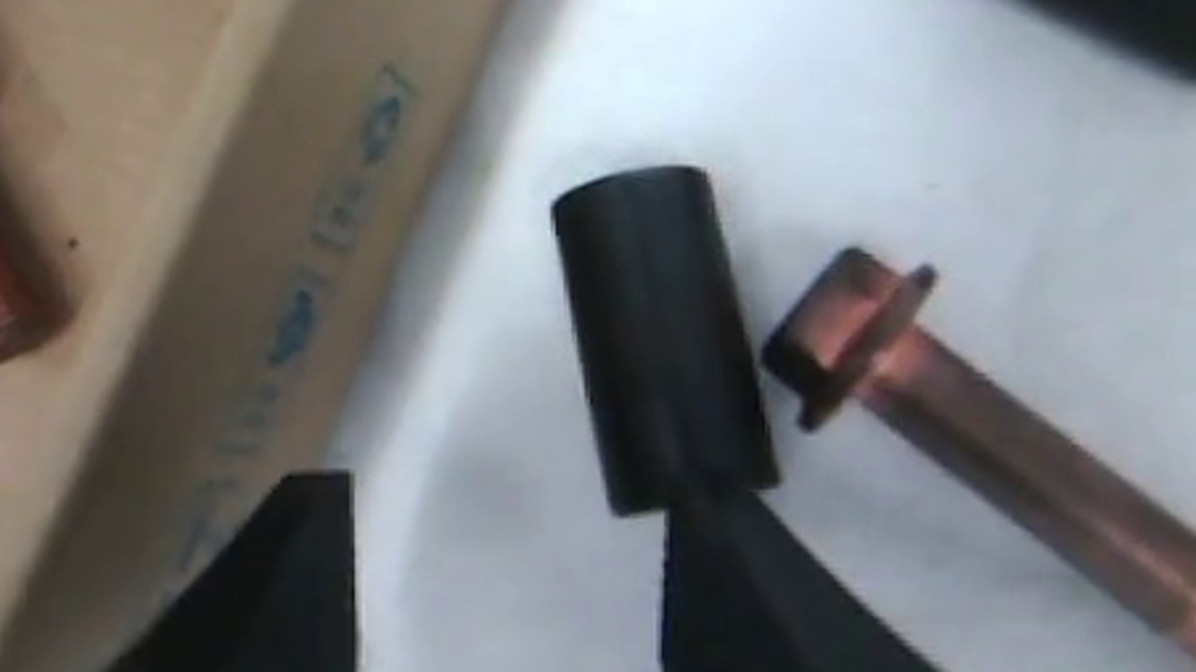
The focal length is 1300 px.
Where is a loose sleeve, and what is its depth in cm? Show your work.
Pixel: (657, 337)
Edges: (579, 354), (743, 321)
Span in the image = sqrt((743 - 579)**2 + (354 - 321)**2) = 167 px
True span ~ 1.7 cm
Distance from the camera = focal length * true span / span in the image = 1300 * 1.7 / 167 = 13.2 cm
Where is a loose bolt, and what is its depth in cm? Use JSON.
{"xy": [1049, 490], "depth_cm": 11.9}
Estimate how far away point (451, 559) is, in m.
0.138
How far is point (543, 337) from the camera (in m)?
0.140
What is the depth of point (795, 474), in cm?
13.2
